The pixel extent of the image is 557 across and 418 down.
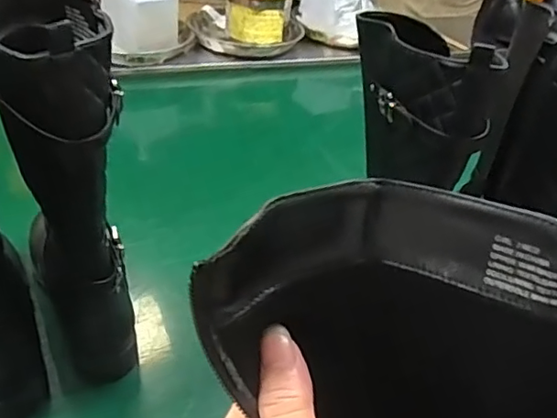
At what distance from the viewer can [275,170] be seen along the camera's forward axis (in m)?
0.943

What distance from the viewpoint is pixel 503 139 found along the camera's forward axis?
0.635m

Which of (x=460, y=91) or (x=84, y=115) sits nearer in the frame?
(x=84, y=115)

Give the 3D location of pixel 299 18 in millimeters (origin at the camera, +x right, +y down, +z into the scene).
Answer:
(48, -433, 1302)

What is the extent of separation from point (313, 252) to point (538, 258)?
0.280ft

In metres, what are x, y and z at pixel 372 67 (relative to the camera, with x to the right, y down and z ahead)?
(0.087, -0.130, 0.525)

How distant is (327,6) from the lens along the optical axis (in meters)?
1.258

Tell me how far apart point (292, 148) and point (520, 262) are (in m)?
0.764

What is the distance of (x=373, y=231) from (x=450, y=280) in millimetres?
37

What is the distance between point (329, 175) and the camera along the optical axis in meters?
0.901

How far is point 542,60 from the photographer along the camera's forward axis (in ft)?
1.839

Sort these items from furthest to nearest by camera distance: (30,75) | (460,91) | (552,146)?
(552,146)
(460,91)
(30,75)

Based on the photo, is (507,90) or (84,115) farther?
(507,90)

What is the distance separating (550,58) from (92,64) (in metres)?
0.419

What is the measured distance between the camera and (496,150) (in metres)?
0.647

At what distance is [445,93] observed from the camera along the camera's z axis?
440 millimetres

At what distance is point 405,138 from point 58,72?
27.7cm

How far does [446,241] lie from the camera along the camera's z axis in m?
0.231

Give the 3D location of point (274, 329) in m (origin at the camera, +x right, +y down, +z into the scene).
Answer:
(-0.002, 0.048, 0.227)

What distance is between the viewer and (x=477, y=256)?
225mm

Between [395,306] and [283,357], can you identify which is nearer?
[283,357]

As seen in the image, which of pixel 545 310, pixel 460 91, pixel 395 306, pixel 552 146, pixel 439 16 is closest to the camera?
pixel 545 310

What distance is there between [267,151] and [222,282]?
0.790 meters
